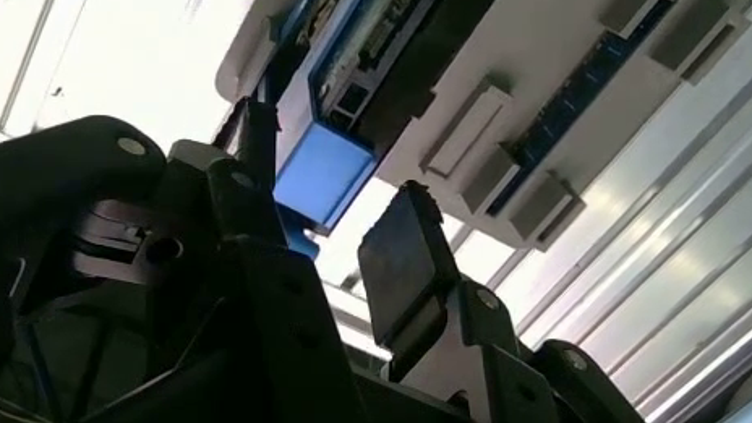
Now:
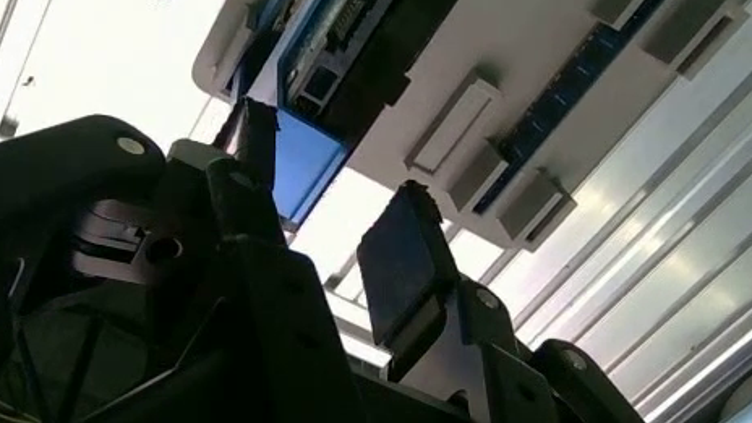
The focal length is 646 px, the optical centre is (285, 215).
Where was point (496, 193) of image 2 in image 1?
[509, 196]
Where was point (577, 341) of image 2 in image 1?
[585, 339]
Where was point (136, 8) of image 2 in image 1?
[162, 21]
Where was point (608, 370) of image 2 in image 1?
[615, 367]
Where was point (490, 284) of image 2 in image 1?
[499, 283]
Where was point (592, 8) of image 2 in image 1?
[600, 17]
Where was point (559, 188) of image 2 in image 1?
[569, 190]
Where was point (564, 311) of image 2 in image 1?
[573, 310]
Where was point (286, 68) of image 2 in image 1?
[316, 83]
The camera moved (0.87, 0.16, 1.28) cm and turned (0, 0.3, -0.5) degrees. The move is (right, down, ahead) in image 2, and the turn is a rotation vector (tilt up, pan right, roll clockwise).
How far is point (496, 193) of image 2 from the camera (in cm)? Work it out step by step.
Match in image 1: (509, 196)
Lens distortion: small
Without the rotation = (509, 196) rotated by (0, -0.3, 0.5) degrees = (505, 198)
Disparity in x = 505 - 496 = 9 px, too small to triangulate
Estimated depth ~ 31.9 cm
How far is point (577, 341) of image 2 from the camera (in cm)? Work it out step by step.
Match in image 1: (585, 339)
Lens distortion: small
Without the rotation = (585, 339) rotated by (0, -0.3, 0.5) degrees = (580, 341)
Disparity in x = 580 - 577 = 3 px, too small to triangulate
Estimated depth ~ 41.4 cm
